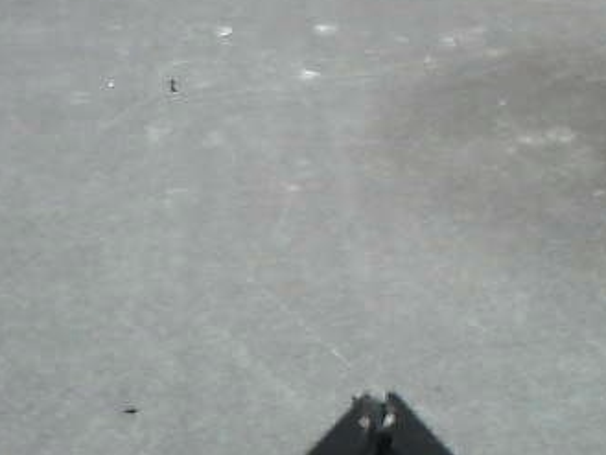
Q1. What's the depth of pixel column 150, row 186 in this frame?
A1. 38.5 cm

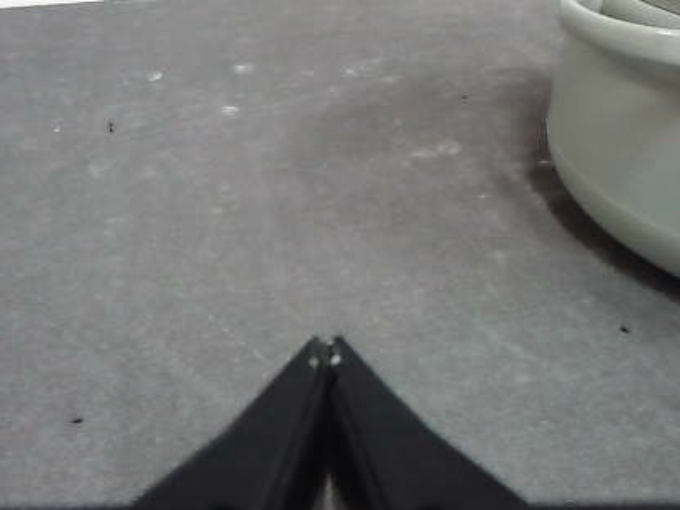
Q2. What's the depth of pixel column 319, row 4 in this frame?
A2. 67.2 cm

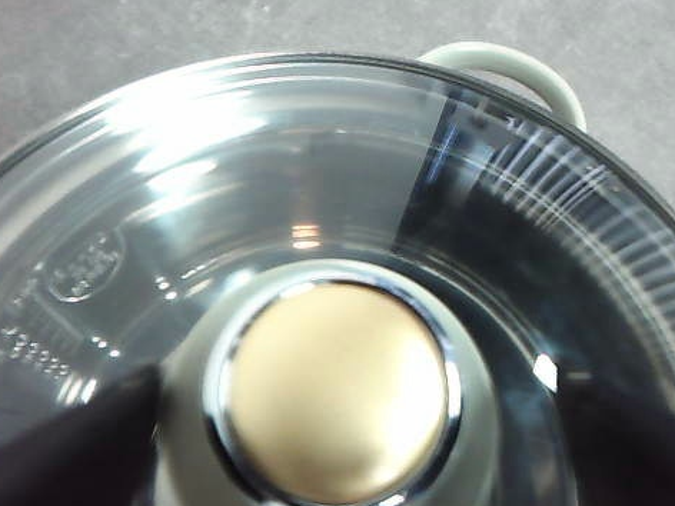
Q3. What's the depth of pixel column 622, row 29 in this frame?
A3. 39.5 cm

